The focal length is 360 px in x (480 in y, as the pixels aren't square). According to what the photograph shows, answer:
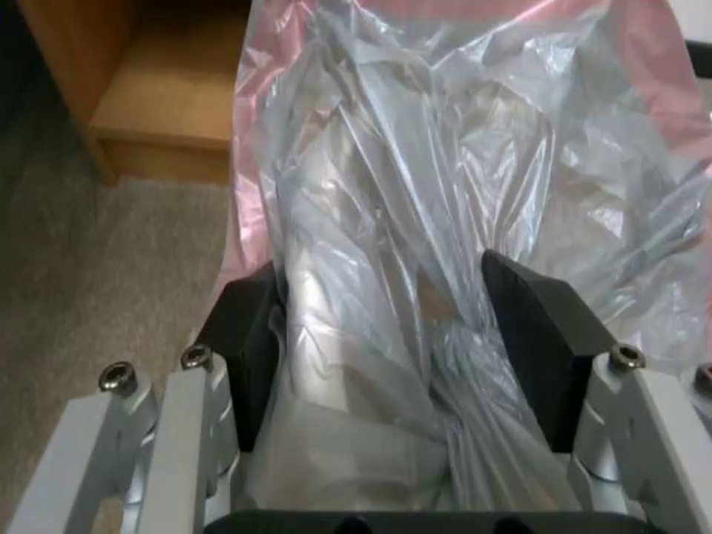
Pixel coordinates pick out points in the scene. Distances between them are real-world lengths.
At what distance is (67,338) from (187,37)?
0.998ft

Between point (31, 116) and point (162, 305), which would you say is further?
point (31, 116)

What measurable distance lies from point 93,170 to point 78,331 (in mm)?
160

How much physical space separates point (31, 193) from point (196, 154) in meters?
0.194

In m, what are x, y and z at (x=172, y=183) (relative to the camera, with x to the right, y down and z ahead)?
(-0.224, -0.076, 0.442)

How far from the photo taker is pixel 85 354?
0.354 metres

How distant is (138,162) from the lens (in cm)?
42.3

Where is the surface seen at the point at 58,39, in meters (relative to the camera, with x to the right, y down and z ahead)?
(-0.278, -0.160, 0.337)

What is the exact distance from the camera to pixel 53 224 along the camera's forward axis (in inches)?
15.89

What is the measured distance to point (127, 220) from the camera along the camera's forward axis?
0.416 meters

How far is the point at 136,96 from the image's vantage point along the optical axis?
413 millimetres

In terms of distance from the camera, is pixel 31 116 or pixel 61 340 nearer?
pixel 61 340

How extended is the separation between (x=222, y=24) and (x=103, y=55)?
15.1 centimetres

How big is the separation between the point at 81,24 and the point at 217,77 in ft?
0.441

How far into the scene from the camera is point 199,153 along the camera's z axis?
16.38 inches

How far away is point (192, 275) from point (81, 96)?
0.176m

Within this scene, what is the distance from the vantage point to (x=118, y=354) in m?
0.358

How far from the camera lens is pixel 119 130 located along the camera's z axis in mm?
392

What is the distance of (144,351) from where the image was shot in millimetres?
362

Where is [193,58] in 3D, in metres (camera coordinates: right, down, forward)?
(-0.203, -0.194, 0.450)

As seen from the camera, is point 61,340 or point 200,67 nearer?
point 61,340
